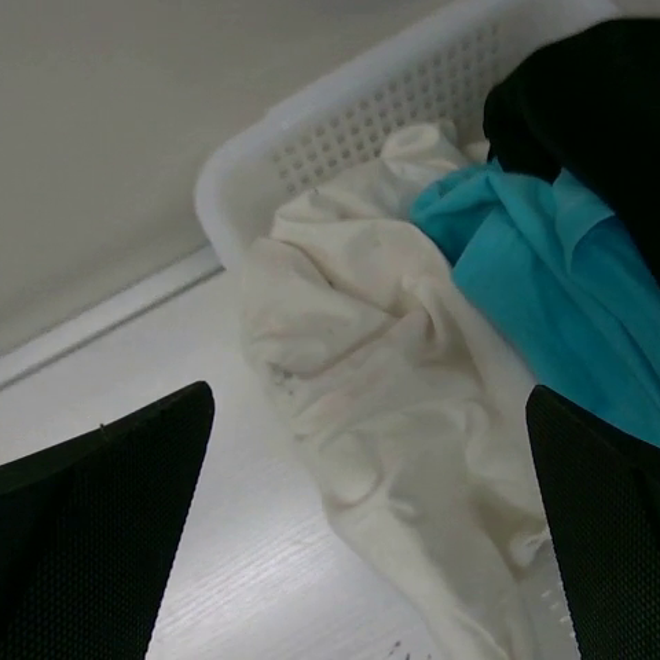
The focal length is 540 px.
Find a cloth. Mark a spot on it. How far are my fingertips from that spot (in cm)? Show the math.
Where the fingertips would meet: at (367, 395), depth ≈ 14.9 cm
Cloth: at (396, 388), depth ≈ 27.6 cm
Ahead = object depth - fingertip depth = 27.6 - 14.9 = 12.7 cm
Right of the fingertips ≈ 1.0 cm
Down from the fingertips ≈ 1.3 cm
Straight-line distance = √(ahead² + right² + down²) = √(12.7² + 1.0² + 1.3²) = 12.8 cm
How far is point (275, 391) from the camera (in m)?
0.262
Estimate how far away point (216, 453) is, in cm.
38.3
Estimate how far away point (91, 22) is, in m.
0.218
